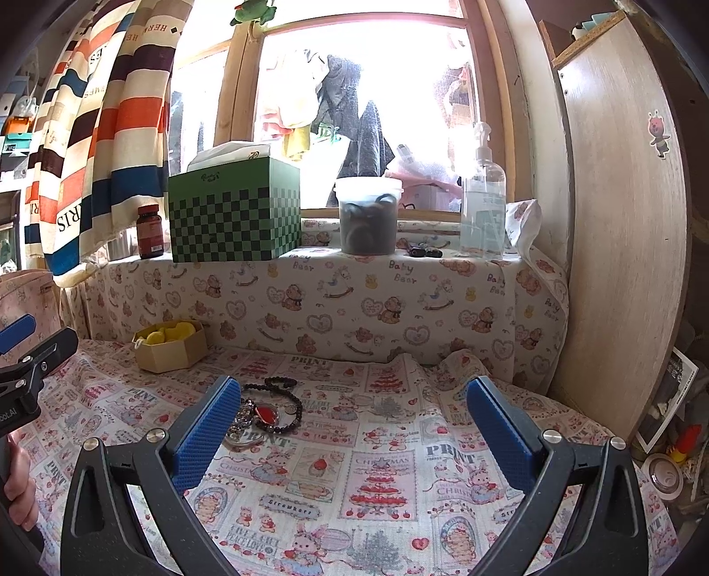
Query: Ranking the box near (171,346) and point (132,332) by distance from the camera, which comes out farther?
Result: point (132,332)
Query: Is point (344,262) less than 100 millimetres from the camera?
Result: No.
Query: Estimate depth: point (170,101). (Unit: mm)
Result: 351
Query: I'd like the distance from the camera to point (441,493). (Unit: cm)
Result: 15.3
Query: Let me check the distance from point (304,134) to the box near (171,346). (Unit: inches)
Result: 27.4
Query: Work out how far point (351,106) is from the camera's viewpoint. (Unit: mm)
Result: 733
